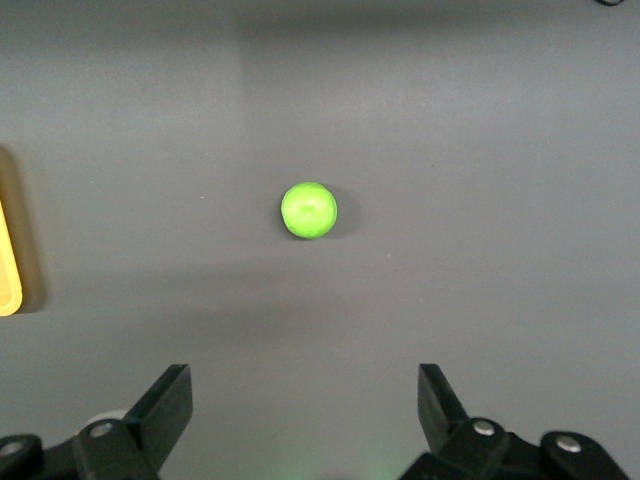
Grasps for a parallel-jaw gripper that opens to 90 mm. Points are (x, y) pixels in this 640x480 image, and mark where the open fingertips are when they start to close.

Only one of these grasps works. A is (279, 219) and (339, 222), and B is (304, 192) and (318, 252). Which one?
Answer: A

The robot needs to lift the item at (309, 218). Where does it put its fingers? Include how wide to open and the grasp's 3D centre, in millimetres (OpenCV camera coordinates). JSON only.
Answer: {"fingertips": [[278, 199], [339, 220]], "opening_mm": 90, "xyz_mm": [-18, -44, 543]}

